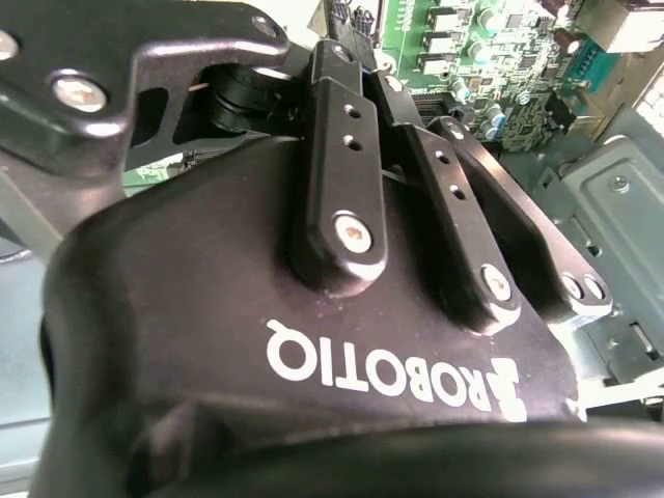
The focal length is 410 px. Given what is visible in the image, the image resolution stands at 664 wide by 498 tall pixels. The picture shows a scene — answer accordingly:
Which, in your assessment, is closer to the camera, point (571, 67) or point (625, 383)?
point (625, 383)

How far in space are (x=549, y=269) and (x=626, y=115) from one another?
159 mm

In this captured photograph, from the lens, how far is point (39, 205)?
2.61 inches

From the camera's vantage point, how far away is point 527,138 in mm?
252

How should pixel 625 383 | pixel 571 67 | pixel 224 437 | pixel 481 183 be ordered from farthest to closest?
pixel 571 67
pixel 625 383
pixel 481 183
pixel 224 437

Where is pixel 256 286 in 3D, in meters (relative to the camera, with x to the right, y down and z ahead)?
(-0.012, 0.007, 0.068)

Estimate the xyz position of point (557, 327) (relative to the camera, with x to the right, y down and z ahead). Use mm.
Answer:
(53, 18, 94)

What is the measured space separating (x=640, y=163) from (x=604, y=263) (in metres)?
0.049

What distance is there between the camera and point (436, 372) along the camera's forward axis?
0.072 metres

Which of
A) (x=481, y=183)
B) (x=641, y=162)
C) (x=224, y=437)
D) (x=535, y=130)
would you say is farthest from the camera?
(x=535, y=130)

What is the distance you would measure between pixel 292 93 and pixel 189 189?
51mm

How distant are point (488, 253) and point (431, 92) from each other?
155 mm

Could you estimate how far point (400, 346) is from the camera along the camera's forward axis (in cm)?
7.2

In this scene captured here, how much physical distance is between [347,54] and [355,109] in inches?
1.46

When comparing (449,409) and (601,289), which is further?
(601,289)

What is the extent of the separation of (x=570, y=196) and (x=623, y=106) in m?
0.050

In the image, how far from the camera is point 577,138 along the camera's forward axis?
8.78 inches

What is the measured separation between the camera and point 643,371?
163mm

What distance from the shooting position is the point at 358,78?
123mm

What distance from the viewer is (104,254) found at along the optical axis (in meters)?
0.061

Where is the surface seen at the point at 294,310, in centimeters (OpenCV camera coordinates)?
(-0.6, 1.0, 6.8)

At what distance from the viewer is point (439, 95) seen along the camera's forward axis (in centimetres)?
21.6

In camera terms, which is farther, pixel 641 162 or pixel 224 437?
pixel 641 162
